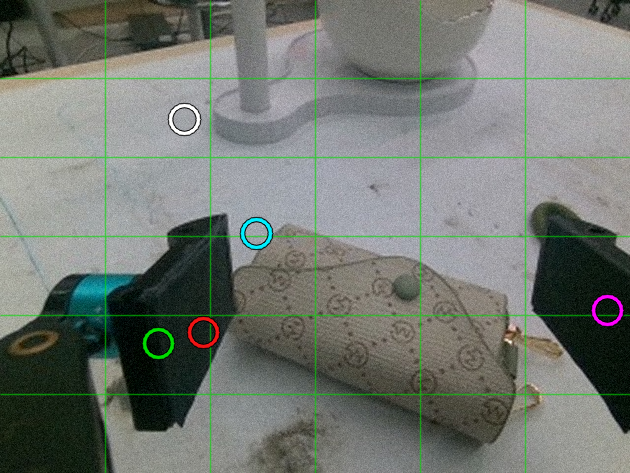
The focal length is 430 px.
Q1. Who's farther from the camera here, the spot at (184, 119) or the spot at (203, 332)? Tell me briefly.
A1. That would be the spot at (184, 119).

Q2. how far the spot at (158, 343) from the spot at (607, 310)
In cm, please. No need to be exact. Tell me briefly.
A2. It's about 8 cm.

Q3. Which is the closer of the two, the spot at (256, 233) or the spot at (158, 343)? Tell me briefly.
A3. Should be the spot at (158, 343).

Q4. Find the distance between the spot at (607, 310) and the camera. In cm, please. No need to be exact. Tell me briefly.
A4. 8 cm, roughly.

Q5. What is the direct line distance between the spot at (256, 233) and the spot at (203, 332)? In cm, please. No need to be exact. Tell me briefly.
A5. It comes to 14 cm.

